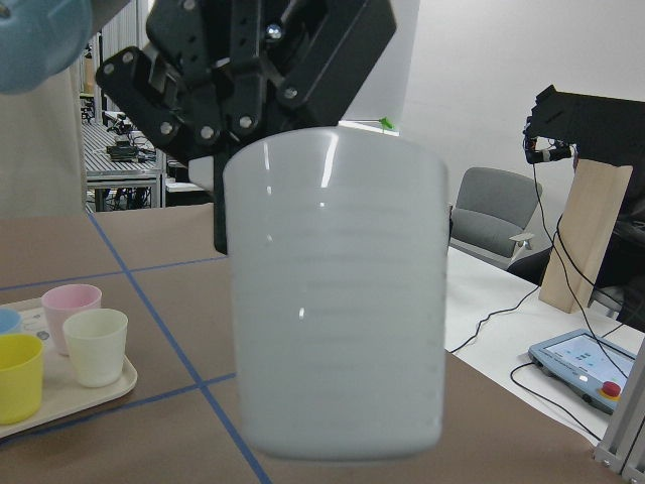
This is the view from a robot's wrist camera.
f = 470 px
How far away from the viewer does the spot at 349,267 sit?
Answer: 14.6 centimeters
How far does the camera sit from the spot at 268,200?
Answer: 15.3 centimeters
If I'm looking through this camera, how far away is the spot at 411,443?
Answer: 14.9 centimeters
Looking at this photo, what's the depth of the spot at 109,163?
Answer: 190.2 centimeters
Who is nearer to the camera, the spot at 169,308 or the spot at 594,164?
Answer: The spot at 169,308
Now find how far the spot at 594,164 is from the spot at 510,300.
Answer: 40.3 centimeters
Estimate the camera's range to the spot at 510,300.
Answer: 126.5 centimeters
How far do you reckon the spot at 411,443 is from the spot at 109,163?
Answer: 200.7 centimeters
